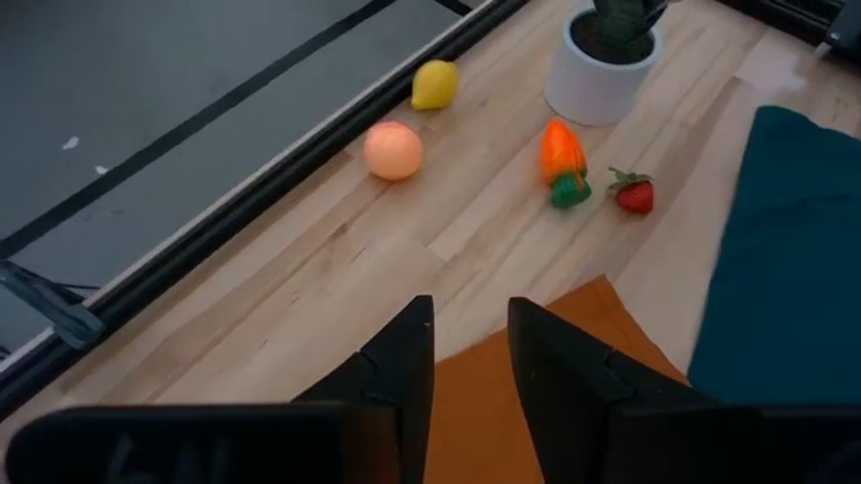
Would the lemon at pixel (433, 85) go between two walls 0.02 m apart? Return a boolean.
False
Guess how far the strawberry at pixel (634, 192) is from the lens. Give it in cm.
Maybe 38.9 cm.
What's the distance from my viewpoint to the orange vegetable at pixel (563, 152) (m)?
Somewhere near 0.394 m.
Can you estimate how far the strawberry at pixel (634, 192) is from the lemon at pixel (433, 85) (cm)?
Around 21.6 cm.
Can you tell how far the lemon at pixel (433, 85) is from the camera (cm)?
Close to 43.2 cm.
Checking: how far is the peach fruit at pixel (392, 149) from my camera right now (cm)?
The depth is 38.3 cm.
